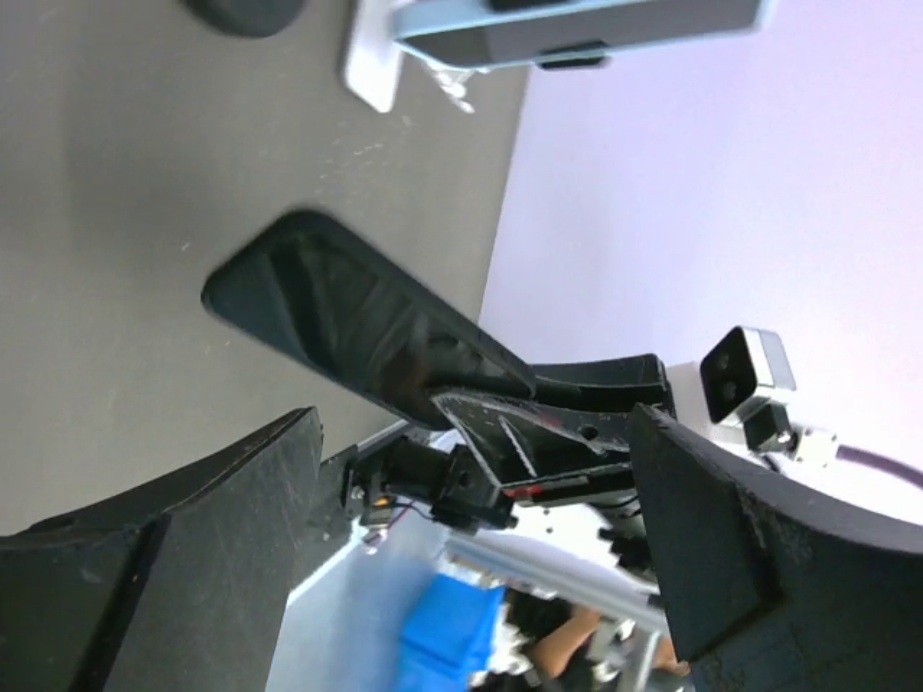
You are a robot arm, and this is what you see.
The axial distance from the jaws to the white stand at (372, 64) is 34 cm.
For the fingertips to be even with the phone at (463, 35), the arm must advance 17 cm.
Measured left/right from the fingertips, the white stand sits 8 cm left.
